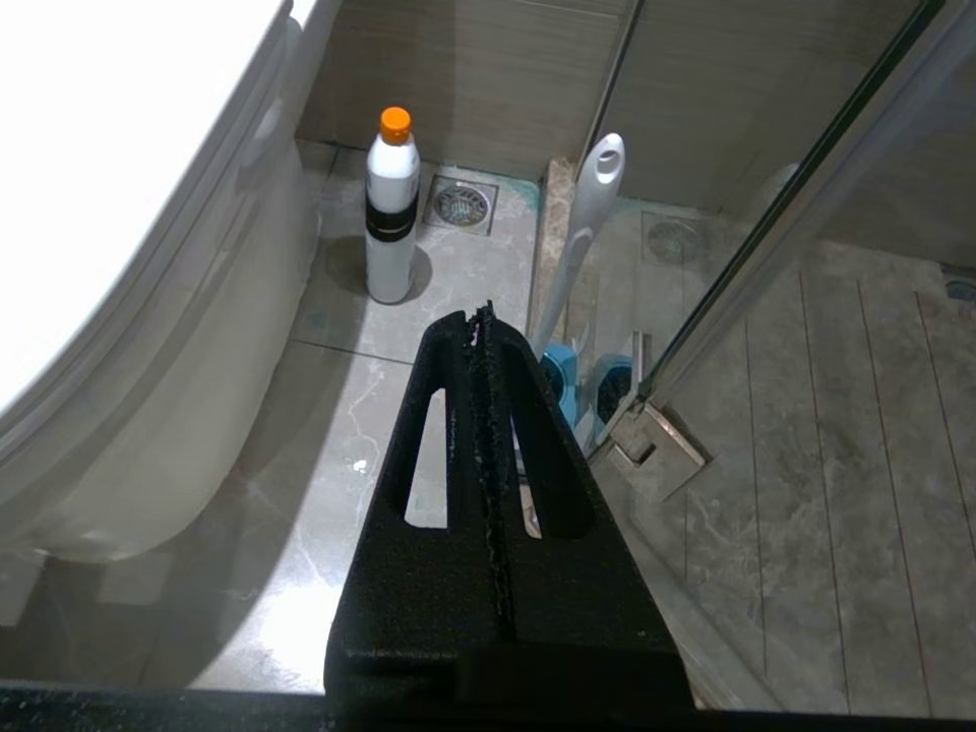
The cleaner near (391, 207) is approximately 5.9 cm in width.
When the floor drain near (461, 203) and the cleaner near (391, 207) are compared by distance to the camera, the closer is the cleaner.
